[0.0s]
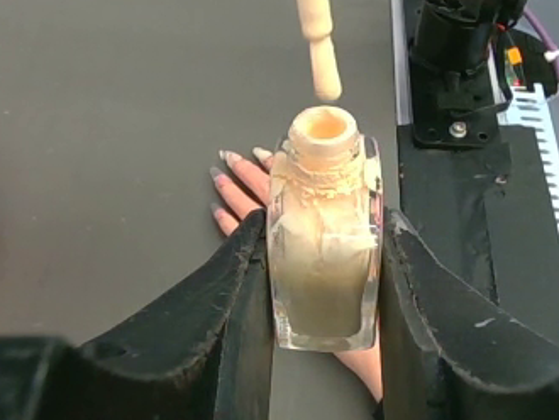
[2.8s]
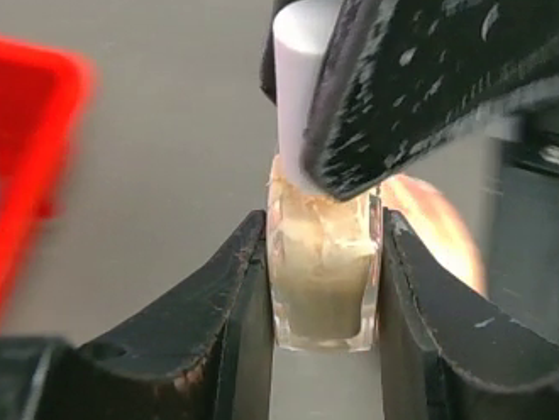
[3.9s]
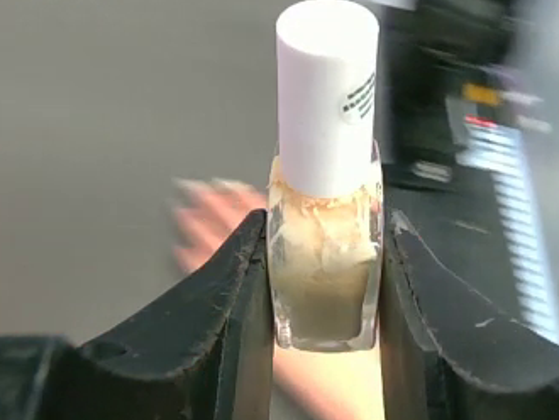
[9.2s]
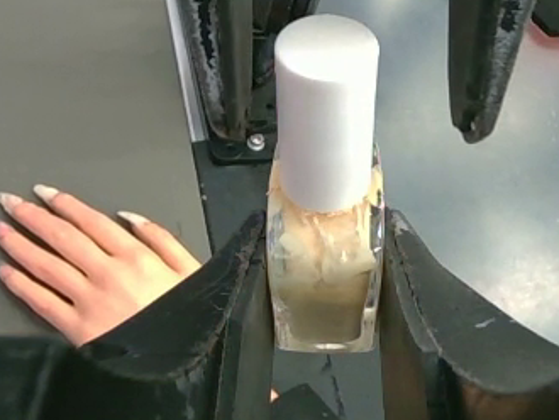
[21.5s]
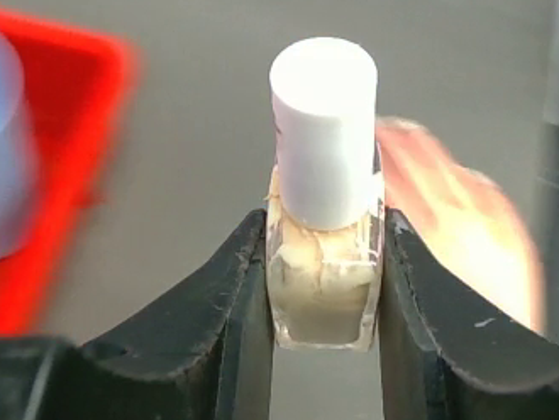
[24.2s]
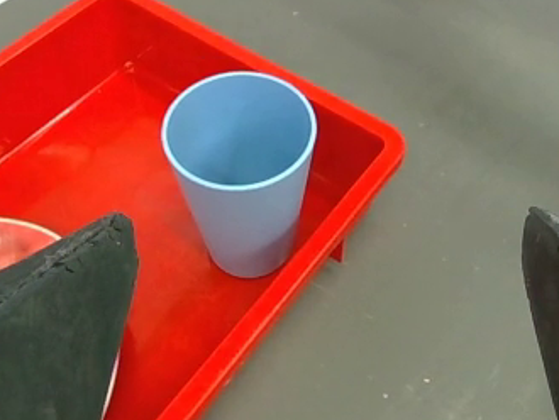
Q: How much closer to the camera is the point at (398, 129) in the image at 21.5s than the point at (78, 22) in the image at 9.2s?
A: 8.9 cm
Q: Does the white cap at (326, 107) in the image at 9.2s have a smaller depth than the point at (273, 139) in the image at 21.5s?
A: yes
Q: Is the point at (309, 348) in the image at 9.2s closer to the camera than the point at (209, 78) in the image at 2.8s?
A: yes
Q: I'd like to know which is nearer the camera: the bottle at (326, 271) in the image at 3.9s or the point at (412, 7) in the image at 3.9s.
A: the bottle at (326, 271) in the image at 3.9s
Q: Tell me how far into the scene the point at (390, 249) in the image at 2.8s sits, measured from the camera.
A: 11.7 cm
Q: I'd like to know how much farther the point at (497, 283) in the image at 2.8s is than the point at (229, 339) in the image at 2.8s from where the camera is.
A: 35.4 cm
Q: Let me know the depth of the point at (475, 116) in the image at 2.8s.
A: 10.0 cm
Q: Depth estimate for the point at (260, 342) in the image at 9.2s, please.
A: 10.9 cm
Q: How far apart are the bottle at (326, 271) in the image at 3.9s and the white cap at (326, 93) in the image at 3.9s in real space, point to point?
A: 3.3 cm
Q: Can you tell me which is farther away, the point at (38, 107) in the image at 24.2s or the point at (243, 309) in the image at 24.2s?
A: the point at (38, 107) in the image at 24.2s
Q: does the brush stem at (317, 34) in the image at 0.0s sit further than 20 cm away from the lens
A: no
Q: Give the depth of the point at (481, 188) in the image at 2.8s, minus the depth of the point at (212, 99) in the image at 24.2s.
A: 7.0 cm
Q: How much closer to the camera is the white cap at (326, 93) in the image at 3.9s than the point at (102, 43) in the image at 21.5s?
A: 27.3 cm
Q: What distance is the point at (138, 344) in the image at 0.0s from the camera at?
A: 8.0 cm
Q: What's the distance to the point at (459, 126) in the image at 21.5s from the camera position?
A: 45.9 cm
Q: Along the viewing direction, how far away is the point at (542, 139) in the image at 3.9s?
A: 56.0 cm
